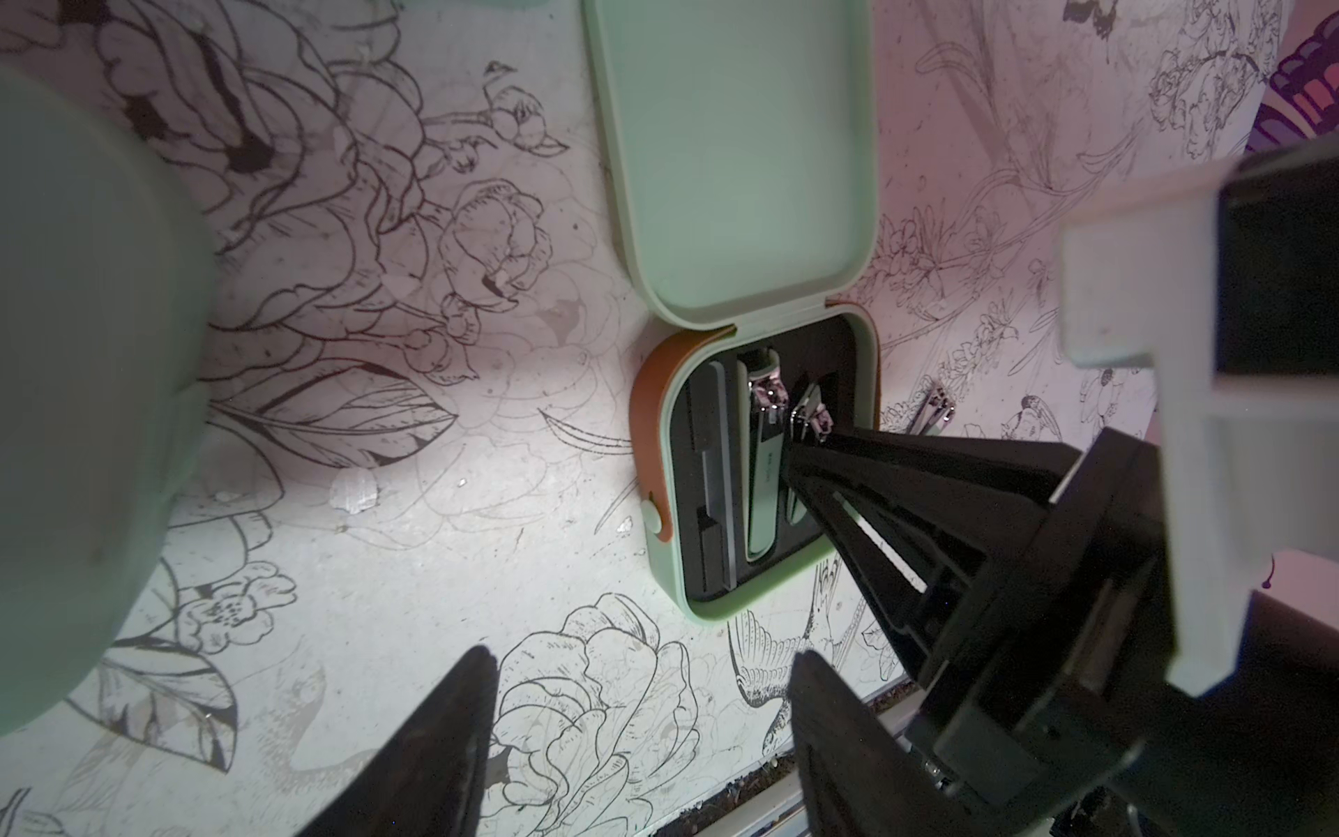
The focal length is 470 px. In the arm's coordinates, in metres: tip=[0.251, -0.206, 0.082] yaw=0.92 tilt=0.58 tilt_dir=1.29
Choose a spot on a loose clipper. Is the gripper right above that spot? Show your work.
Loose clipper: at (934, 408)
Where the gripper would land: (533, 525)
Offset right in the picture: about 0.226 m
Offset up in the picture: about 0.006 m
Picture right, in the arm's axes = (cos(yaw), sin(yaw)) = (cos(0.92), sin(0.92)) = (0.606, 0.796)
Picture up, in the arm's axes = (-sin(yaw), cos(yaw)) = (-0.796, 0.606)
Move = offset right * picture right + offset up * picture up = 0.226 * (0.606, 0.796) + 0.006 * (-0.796, 0.606) = (0.132, 0.184) m
Goal = tip + move = (0.251, -0.206) + (0.132, 0.184) = (0.383, -0.022) m
Distance to move = sqrt(0.132^2 + 0.184^2) = 0.226 m
Lined up (within 0.02 m)? 0.226 >= 0.02, so no
